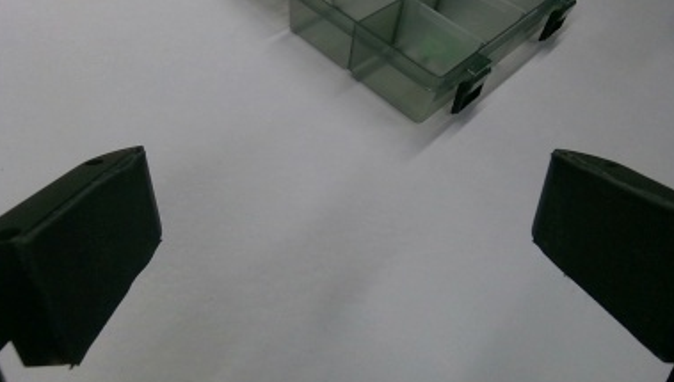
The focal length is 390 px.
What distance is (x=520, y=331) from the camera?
0.603ft

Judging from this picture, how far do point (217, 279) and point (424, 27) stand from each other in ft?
0.668

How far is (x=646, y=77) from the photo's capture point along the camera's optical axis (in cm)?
30.1

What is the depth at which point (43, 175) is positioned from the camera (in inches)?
7.76

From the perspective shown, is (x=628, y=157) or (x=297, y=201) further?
(x=628, y=157)

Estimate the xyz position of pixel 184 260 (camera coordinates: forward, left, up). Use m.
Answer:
(0.182, 0.074, -0.033)

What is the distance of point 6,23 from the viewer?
25.6 centimetres

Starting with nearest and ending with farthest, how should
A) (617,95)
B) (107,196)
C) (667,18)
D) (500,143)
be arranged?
(107,196)
(500,143)
(617,95)
(667,18)

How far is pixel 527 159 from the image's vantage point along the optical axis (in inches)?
9.55

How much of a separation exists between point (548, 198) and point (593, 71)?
27.2 cm

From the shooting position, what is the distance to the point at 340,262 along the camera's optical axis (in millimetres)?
191

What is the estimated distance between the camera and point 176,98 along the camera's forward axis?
238 mm

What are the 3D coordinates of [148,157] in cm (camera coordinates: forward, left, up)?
(21.2, 10.6, 1.9)

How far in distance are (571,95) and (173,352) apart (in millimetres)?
299

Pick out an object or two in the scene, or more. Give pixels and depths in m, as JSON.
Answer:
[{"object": "black latch", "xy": [468, 87], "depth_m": 0.233}]

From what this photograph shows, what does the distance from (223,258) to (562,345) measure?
6.54 inches

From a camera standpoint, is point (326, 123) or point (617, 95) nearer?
point (326, 123)

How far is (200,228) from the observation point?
0.192m
